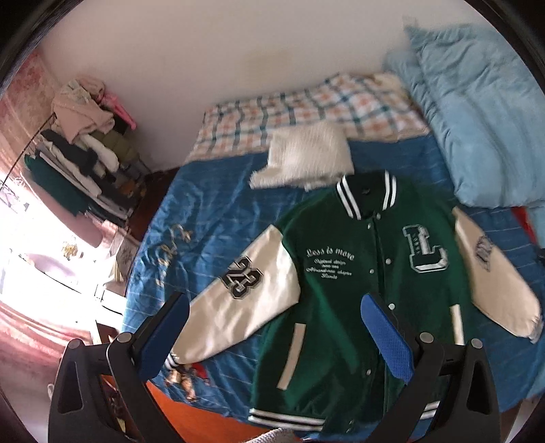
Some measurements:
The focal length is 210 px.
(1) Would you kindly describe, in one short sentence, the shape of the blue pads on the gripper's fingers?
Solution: They are elongated with rounded ends.
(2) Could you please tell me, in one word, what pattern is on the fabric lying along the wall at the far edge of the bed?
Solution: Checked
(3) Estimate, in the real 3D scene, the distance from the folded white knit @ <307, 160> to the blue bed cover @ <211, 211>. In cm, please.
Solution: 35.5
(4) Give me the depth of the folded white knit @ <307, 160>. In cm, please.
Solution: 59.4
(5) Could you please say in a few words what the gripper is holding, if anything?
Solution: Nothing, it is empty
